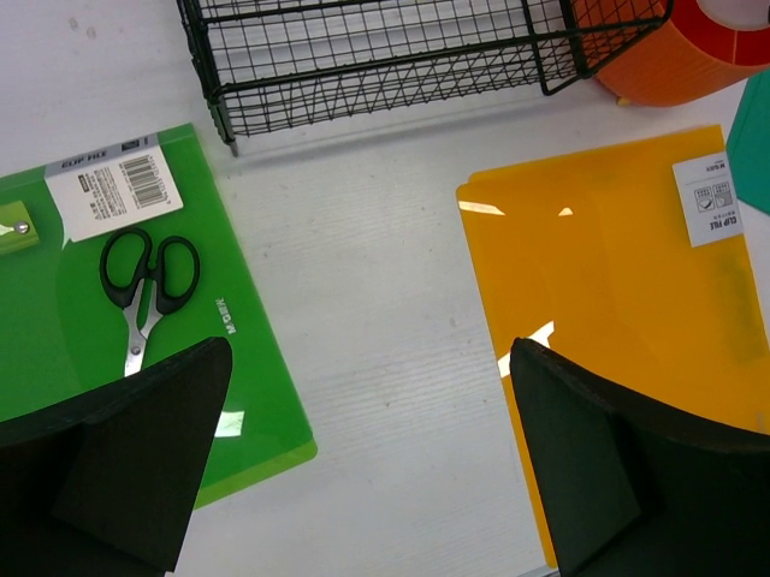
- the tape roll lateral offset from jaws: right 7.9 inches
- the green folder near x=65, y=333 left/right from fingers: left 7.9 inches
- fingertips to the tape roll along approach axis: 8.6 inches
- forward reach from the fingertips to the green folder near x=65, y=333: 3.4 inches
